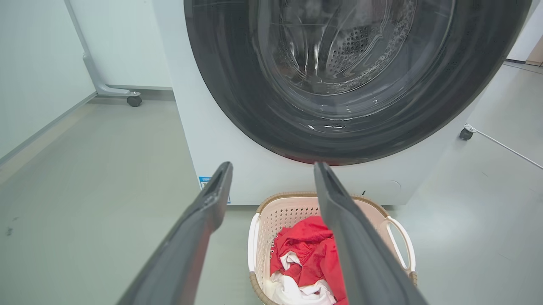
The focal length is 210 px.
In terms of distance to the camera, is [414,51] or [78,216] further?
[78,216]

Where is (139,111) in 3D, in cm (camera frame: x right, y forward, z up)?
(-64.1, 98.5, 24.7)

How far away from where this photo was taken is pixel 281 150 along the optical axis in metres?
0.413

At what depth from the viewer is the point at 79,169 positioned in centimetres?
67.3

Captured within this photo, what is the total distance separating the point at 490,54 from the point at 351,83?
21.2 centimetres

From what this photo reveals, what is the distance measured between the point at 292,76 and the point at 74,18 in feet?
3.156

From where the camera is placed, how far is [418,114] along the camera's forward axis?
14.98 inches

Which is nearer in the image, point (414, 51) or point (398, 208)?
point (414, 51)

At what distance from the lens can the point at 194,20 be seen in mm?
282

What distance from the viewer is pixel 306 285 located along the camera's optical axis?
402 millimetres

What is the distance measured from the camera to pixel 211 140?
433mm

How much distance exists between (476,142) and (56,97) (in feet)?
6.228

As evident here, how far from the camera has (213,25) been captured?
28.2 cm

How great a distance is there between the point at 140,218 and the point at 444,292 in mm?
808

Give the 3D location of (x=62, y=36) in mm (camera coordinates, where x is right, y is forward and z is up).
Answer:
(-764, 698, 458)

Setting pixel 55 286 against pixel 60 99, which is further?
pixel 60 99

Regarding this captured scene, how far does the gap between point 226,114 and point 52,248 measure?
55.7 centimetres

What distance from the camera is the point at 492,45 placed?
0.295 metres

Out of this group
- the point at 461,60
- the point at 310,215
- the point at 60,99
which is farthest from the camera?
the point at 60,99

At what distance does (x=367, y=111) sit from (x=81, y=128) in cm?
108.7

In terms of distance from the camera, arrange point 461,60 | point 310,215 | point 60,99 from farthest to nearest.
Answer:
point 60,99 > point 310,215 > point 461,60

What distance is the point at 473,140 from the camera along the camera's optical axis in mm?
1050

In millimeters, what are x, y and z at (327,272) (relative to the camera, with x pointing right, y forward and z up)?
(104, 390, -210)
